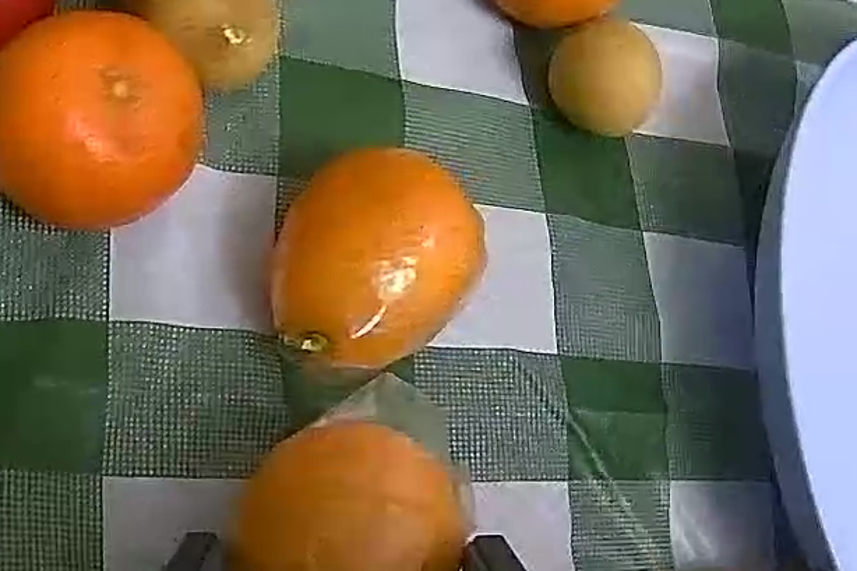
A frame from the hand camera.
If the small fruit located at (x=383, y=243) and the orange located at (x=88, y=105) were both pushed rightward across the camera's view, which of the small fruit located at (x=383, y=243) or the orange located at (x=88, y=105) would be in the lead?
the small fruit

Hauling the small fruit located at (x=383, y=243) over to the orange located at (x=88, y=105), which side of the small fruit located at (x=383, y=243) is the trailing side, left or right?
right

